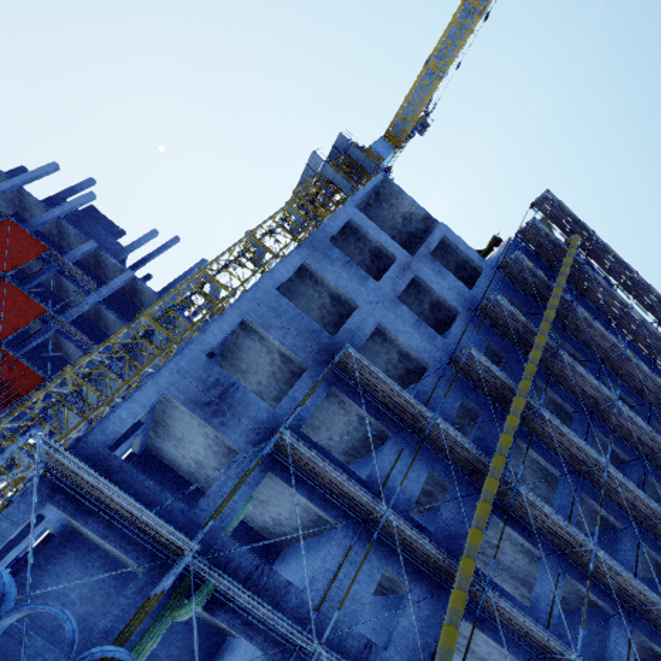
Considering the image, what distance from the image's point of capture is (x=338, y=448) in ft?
67.2

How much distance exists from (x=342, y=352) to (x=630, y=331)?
69.7 feet

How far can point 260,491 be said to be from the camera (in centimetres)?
1718

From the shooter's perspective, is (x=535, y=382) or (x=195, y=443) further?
(x=535, y=382)

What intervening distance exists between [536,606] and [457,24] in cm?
4289

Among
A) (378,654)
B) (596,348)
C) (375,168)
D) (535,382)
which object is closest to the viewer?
(378,654)

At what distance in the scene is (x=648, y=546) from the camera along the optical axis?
19.0 m

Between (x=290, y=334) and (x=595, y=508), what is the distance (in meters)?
16.6

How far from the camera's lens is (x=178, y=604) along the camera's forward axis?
11.5 metres

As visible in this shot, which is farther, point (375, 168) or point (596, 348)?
point (375, 168)

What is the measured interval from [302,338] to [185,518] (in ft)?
24.1

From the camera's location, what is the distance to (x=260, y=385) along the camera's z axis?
20.4 metres

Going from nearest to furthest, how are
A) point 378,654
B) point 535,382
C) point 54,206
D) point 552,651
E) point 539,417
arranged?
point 378,654, point 552,651, point 539,417, point 535,382, point 54,206

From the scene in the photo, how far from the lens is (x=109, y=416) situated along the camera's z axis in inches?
526

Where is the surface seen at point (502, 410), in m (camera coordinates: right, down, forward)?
(7.68, 3.58, 19.20)

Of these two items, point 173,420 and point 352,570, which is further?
point 173,420

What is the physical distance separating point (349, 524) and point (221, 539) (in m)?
4.01

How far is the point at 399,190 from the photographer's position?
24.7m

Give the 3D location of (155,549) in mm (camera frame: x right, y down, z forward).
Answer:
(-4480, 5711, 11849)

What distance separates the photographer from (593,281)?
25017 mm

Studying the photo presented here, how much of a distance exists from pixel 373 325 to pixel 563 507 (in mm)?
11392

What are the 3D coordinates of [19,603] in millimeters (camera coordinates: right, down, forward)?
(-10971, 9773, 16626)

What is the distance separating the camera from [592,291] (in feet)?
86.4
